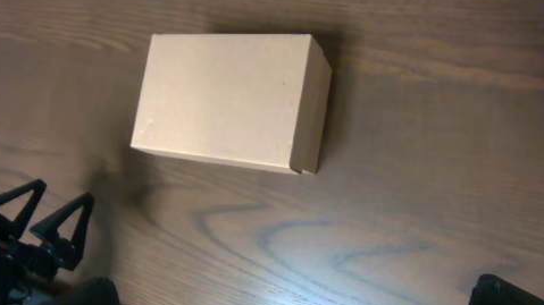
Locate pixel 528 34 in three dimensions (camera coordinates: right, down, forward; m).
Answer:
(0.273, -0.126, 0.383)

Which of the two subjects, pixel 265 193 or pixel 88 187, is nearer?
pixel 265 193

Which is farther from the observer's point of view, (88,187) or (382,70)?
(88,187)

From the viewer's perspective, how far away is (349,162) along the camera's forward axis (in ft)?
1.42

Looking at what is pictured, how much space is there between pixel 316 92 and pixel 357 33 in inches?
4.34

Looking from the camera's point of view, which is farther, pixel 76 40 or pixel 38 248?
pixel 76 40

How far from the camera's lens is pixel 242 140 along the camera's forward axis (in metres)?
0.37

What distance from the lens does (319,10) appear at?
0.48 metres

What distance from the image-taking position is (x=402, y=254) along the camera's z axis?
39.6 cm

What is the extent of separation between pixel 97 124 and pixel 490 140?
0.55 m

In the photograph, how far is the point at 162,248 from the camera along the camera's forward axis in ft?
1.69

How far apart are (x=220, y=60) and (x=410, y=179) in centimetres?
24.6

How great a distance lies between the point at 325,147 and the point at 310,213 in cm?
8.2

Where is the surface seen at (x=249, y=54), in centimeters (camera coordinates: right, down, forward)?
(-2.3, -10.1, 38.8)

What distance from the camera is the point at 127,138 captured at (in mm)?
566

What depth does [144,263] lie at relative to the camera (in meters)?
0.52

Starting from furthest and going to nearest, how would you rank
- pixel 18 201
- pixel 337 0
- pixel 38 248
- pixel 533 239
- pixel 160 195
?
1. pixel 18 201
2. pixel 160 195
3. pixel 337 0
4. pixel 38 248
5. pixel 533 239

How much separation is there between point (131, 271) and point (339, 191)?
32.2 centimetres

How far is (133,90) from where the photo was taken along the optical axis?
575mm

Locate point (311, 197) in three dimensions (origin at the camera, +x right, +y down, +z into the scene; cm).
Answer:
(4.9, 5.5, 44.5)

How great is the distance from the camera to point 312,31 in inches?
18.83

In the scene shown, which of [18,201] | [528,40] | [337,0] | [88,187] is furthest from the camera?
[18,201]

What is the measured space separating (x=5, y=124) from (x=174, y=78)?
0.45m
